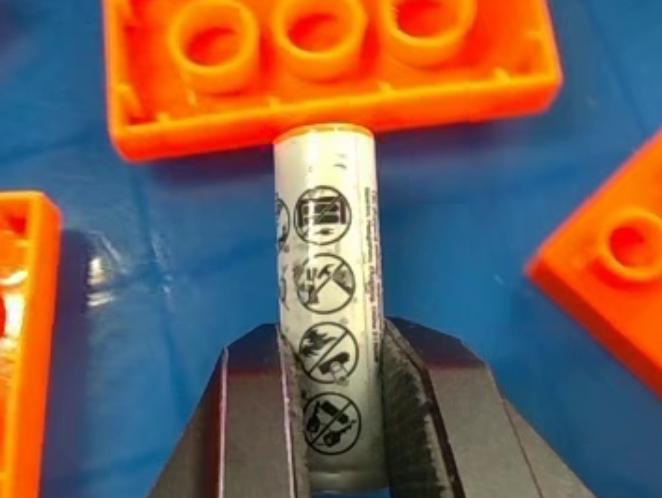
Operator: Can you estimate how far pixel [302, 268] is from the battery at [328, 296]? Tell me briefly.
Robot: Roughly 6mm in a straight line.
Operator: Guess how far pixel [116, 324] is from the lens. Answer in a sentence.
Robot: I'd estimate 111mm.
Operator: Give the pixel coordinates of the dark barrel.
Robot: This photo doesn't show any dark barrel.
